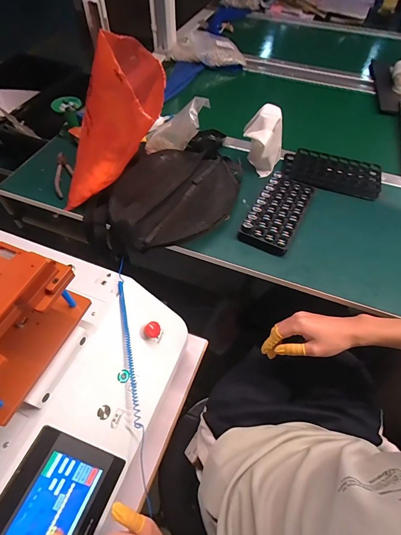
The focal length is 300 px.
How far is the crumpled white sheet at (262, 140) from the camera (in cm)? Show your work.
Opposite edges: (263, 105), (263, 177)
Actual size: about 16.3 cm
Size in pixels = 177 - 105 = 72 px
Distance = focal length * actual size / size in pixels = 300 * 16.3 / 72 = 67.9 cm
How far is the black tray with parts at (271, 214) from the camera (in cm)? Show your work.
Opposite edges: (291, 179), (259, 249)
Actual size: about 15.8 cm
Size in pixels = sqrt((291 - 259)^2 + (249 - 179)^2) = 77 px
Distance = focal length * actual size / size in pixels = 300 * 15.8 / 77 = 61.6 cm
